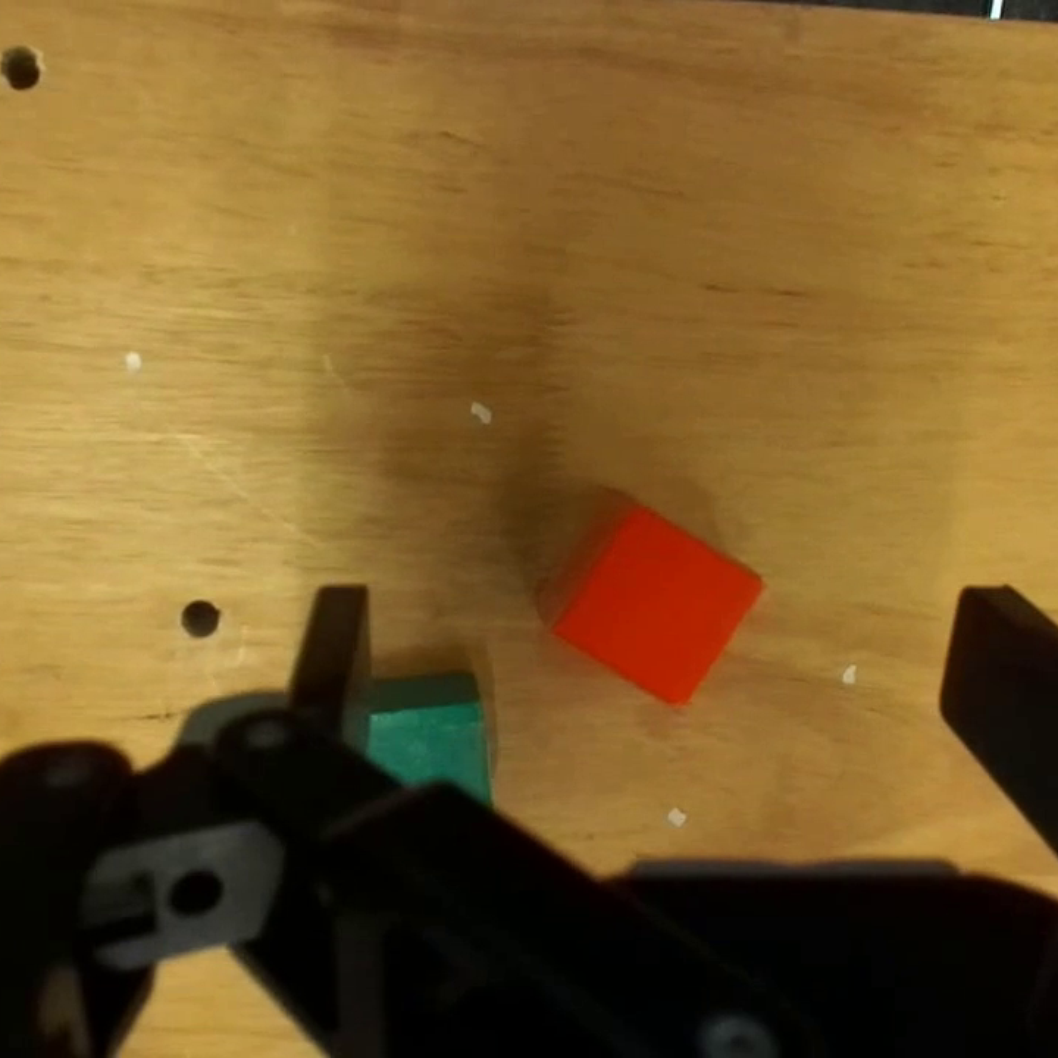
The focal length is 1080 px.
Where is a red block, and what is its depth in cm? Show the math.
Position in the image: (651, 597)
Edge pixels: (607, 663), (688, 535)
Apparent size = √((688 - 607)² + (663 - 535)²) = 151 px
True size ≈ 3.4 cm
Depth = focal length × true size / apparent size = 1080 × 3.4 / 151 = 24.3 cm
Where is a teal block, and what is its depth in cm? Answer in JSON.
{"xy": [429, 747], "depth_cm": 24.4}
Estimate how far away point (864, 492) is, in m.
0.272
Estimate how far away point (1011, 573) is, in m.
0.279
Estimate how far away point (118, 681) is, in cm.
26.7
